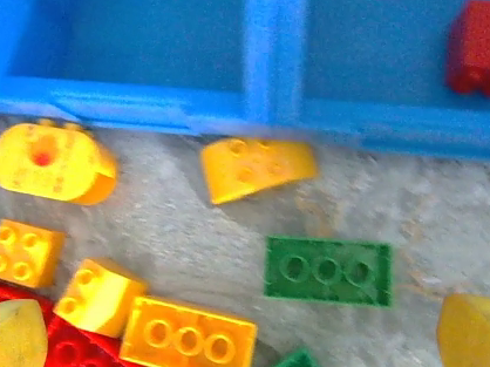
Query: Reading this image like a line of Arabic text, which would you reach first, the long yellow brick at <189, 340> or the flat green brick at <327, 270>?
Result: the flat green brick
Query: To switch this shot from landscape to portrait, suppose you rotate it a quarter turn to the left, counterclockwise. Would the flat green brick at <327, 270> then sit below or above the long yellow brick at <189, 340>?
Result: above
